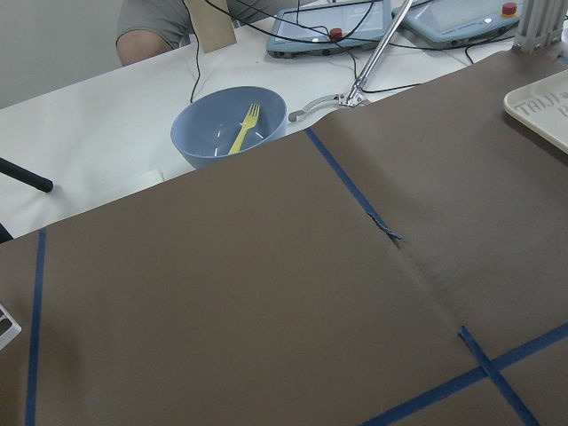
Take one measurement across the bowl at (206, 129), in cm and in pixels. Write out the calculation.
Real size ≈ 19.5 cm
Edges: (173, 143), (284, 101)
Size in pixels = √((284 − 173)² + (143 − 101)²) = 119 px
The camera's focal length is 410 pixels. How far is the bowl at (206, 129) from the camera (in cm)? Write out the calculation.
Distance = focal length × real size / size in pixels = 410 × 19.5 / 119 = 67.2 cm
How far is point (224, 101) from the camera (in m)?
0.744
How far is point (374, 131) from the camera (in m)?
0.578
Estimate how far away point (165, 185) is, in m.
0.578
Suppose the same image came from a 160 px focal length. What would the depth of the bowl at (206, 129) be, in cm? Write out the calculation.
Distance = focal length × real size / size in pixels = 160 × 19.5 / 119 = 26.2 cm
